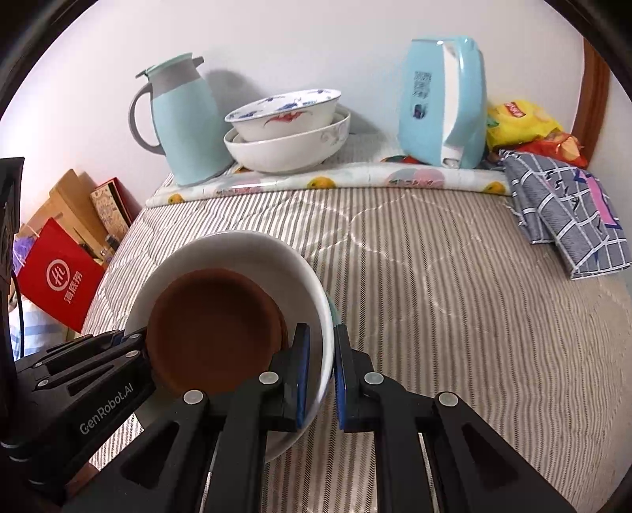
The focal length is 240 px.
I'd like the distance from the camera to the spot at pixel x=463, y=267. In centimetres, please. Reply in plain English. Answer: The depth at the spot at pixel x=463, y=267 is 22.1 centimeters.
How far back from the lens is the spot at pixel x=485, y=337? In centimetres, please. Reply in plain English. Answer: Relative to the camera, the spot at pixel x=485, y=337 sits at a depth of 17.6 centimeters.
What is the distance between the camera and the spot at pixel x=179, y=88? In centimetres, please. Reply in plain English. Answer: By my estimate, the spot at pixel x=179, y=88 is 24.9 centimeters from the camera.
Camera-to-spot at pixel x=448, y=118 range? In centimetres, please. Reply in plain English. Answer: In camera coordinates, the spot at pixel x=448, y=118 has a depth of 23.7 centimeters.
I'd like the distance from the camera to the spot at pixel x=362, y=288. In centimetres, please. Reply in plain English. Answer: From the lens, the spot at pixel x=362, y=288 is about 22.3 centimeters away.
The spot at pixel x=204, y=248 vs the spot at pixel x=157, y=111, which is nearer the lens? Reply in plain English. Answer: In the comparison between the spot at pixel x=204, y=248 and the spot at pixel x=157, y=111, the closer to the camera is the spot at pixel x=204, y=248.
